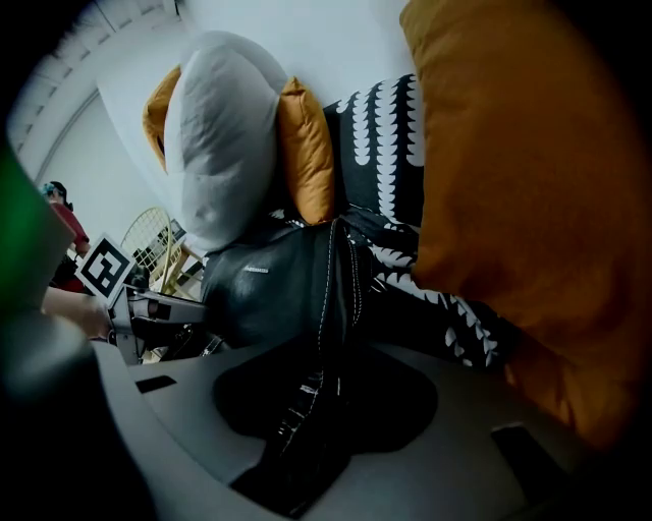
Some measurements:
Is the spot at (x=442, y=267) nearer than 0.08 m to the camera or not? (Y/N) N
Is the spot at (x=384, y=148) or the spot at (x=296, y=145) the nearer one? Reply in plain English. Going with the spot at (x=384, y=148).
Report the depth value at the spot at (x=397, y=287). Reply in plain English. Maybe 0.200 m.
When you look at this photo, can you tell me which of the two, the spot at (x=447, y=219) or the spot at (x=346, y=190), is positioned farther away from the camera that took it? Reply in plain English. The spot at (x=346, y=190) is more distant.
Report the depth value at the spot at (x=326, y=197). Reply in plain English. Looks like 0.367 m.
